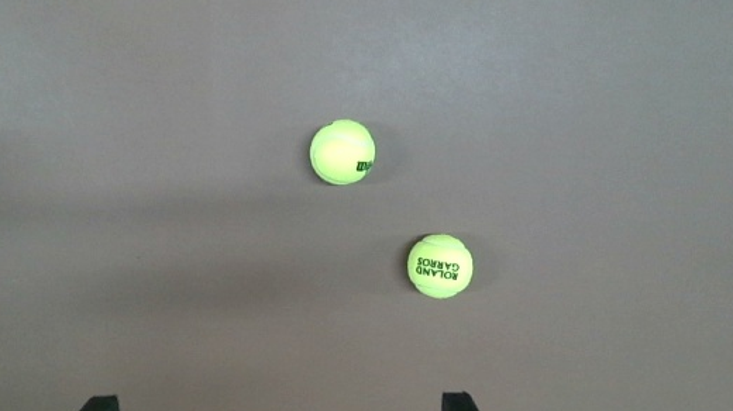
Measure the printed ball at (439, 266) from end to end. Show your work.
Physical size: about 7.0 cm
Opposite edges: (406, 266), (474, 266)
Apparent size = 474 - 406 = 68 px
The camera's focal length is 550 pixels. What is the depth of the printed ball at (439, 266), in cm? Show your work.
Distance from the camera = focal length * physical size / apparent size = 550 * 7.0 / 68 = 56.6 cm
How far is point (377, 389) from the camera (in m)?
0.653
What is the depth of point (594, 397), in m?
0.641
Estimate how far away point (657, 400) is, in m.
0.638
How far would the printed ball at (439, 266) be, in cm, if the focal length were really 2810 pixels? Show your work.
Distance from the camera = focal length * physical size / apparent size = 2810 * 7.0 / 68 = 289.3 cm
